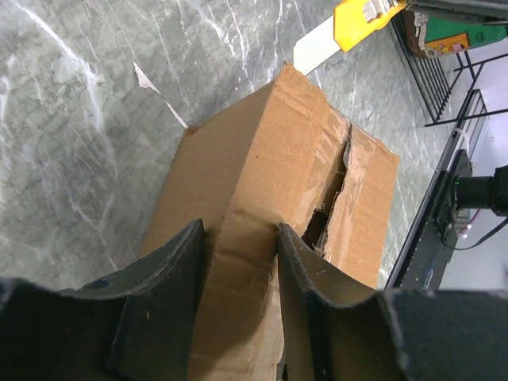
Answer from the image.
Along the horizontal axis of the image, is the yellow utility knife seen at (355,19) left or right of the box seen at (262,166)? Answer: right
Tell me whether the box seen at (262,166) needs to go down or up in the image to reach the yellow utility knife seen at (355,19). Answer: up
